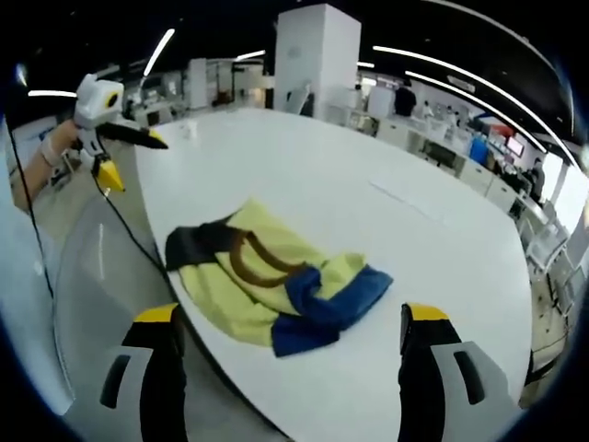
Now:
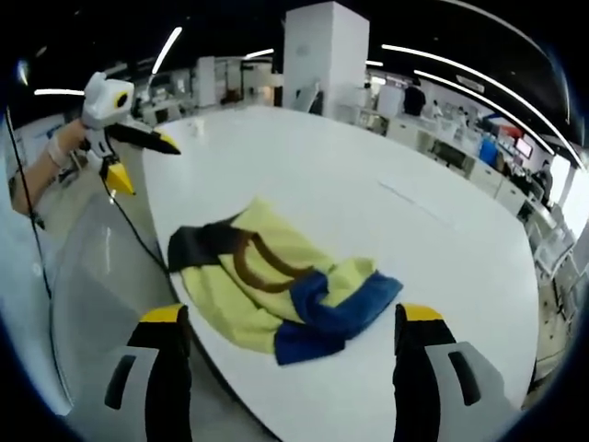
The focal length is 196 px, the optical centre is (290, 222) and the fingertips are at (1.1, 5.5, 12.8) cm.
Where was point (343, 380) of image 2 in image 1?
[340, 370]
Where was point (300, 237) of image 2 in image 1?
[293, 235]
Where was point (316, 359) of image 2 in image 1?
[312, 350]
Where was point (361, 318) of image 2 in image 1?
[353, 309]
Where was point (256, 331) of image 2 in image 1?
[254, 324]
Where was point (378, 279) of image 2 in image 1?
[369, 273]
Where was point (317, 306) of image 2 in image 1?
[311, 299]
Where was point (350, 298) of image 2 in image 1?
[342, 290]
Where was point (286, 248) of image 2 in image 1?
[280, 245]
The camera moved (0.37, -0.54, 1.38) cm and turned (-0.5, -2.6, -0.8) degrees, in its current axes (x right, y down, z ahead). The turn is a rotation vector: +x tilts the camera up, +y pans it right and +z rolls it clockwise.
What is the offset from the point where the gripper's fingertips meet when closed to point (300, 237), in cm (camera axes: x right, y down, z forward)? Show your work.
Same point in image 1: (293, 235)
Lens distortion: small
Without the rotation = (293, 235) rotated by (0.5, 2.6, 0.8) degrees = (302, 233)
Disparity in y = 233 - 237 = -4 px, too small to triangulate
Estimated depth ≈ 34.2 cm
Right of the camera = (x - centre x) · depth / focal length = (300 - 290) · 34.2 / 196 = 1.7 cm
Down from the camera = (y - centre y) · depth / focal length = (237 - 222) · 34.2 / 196 = 2.6 cm
From the fingertips = (right, down, depth) - fingertips = (1.7, 2.6, 34.2) - (1.1, 5.5, 12.8) = (0.6, -2.9, 21.4) cm
If I closed now, would that point be between the fingertips? no
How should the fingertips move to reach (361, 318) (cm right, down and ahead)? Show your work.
Same point in image 1: (353, 309)
Lens distortion: too large to triangulate
Estimated depth ≈ 19.9 cm
Right of the camera ≈ 8.2 cm
Down from the camera ≈ 11.2 cm
From the fingertips = (right, down, depth) - fingertips = (8.2, 11.2, 19.9) - (1.1, 5.5, 12.8) = (7.1, 5.7, 7.1) cm
If I closed now, would that point be between the fingertips? no
